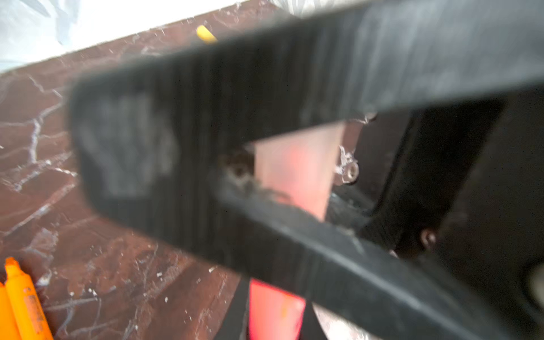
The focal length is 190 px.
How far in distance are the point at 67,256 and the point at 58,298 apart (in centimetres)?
3.8

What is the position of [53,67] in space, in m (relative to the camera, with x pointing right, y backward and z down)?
(-0.394, -0.345, -0.171)

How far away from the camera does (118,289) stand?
199 mm

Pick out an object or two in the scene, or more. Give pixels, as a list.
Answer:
- red pen (276, 303)

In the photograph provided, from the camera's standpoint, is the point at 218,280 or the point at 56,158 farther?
the point at 56,158

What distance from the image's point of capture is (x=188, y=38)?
455mm

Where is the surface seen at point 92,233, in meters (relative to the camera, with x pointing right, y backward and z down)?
(-0.208, -0.222, 0.070)

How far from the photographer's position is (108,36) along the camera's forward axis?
431mm

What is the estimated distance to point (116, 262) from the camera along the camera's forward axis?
0.211 meters

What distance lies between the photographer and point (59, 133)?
0.281m

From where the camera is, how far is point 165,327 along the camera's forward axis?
189 millimetres

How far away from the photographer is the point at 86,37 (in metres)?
0.407

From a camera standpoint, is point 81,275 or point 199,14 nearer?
point 81,275

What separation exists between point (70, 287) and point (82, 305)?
0.023 meters

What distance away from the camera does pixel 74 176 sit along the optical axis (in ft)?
0.828

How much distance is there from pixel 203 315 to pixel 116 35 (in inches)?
22.63

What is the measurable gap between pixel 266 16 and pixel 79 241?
2.129ft

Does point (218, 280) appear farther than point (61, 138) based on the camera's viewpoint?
No
